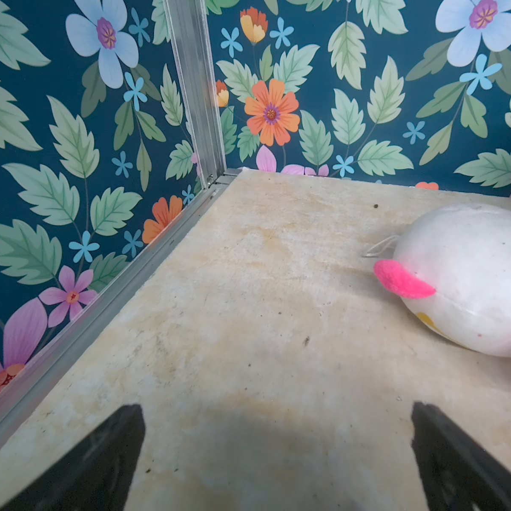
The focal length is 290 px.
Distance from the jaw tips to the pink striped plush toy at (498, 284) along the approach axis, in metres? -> 0.074 m
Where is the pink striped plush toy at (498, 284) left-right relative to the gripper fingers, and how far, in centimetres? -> right 12.2 cm
